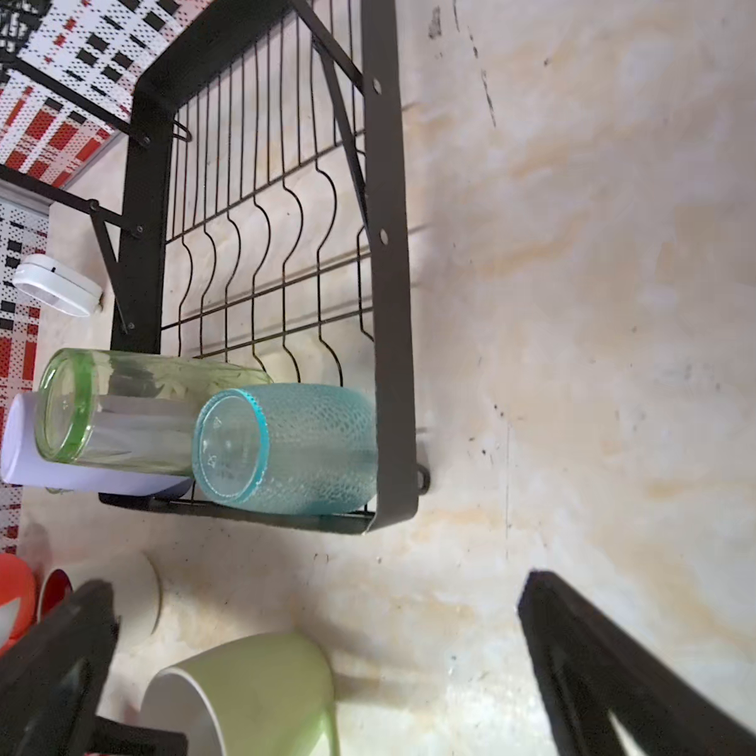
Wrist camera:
1. how much further forward from the gripper tips to the pale green mug
[inches]
3 in.
2. To aim the TCP right at the pale green mug, is that up or down in the image?
a. up b. down
b.
3. What's the approach distance from the fingertips to the dish rack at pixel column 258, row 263?
a. 12 in b. 7 in c. 20 in d. 4 in
a.
4. Which direction, left or right, aligns the end effector with the dish rack?
a. left b. right
a.
5. Which side would I find the pale green mug on relative to my fingers, left or right?
a. right b. left
b.
